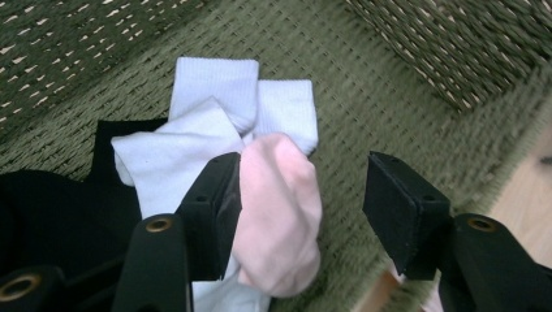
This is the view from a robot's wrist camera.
<question>What is the distance between the camera and pixel (359, 133)? Use centimetres.</question>
<answer>Close to 26 cm.</answer>
<question>Need the closer of pixel (471, 242) and pixel (115, 251) to the camera.</question>
<answer>Pixel (471, 242) is in front.</answer>
<question>Depth estimate for pixel (418, 107), please. Use centimetres.</question>
<answer>About 27 cm from the camera.</answer>
<question>Estimate the distance that separates pixel (392, 150) and pixel (471, 242). Use centimetres.</question>
<answer>About 21 cm.</answer>
<question>Which is further into the scene, pixel (419, 138) or pixel (4, 190)?</question>
<answer>Pixel (419, 138) is more distant.</answer>
<question>Give the depth of pixel (392, 150) relative to the camera. Use centimetres.</question>
<answer>It's 26 cm away.</answer>
<question>How much distance lies between pixel (359, 133) and pixel (418, 107), point to point? Use centimetres.</question>
<answer>That's roughly 7 cm.</answer>
